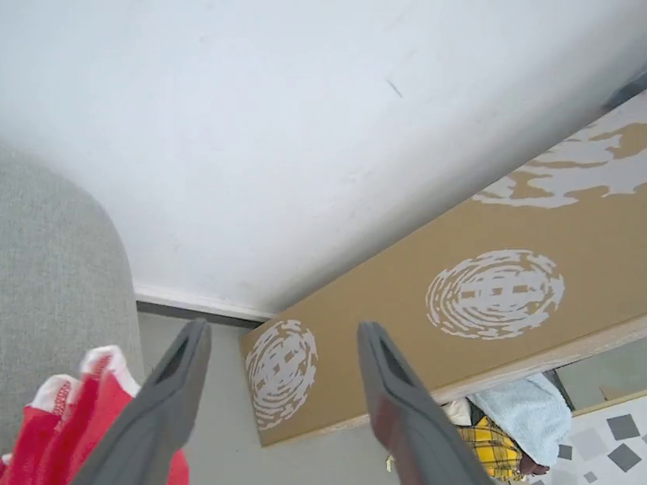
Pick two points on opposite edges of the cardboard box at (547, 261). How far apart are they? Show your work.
True size ~ 24.3 cm
Edge pixels: (498, 181), (601, 348)
Apparent size = sqrt((601 - 498)**2 + (348 - 181)**2) = 196 px
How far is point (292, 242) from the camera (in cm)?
65.9
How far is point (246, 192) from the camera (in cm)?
53.0
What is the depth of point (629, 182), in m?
0.421
